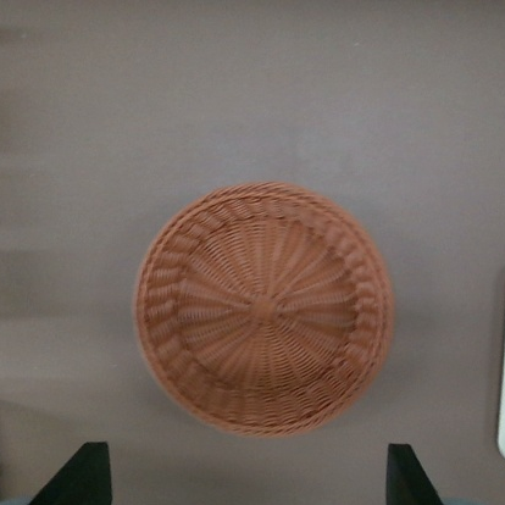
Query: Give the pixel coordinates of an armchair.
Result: No armchair in this image.
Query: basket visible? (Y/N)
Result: Y.
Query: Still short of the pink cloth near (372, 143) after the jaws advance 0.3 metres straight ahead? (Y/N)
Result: No pink cloth in view.
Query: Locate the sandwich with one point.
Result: Sandwich not visible.
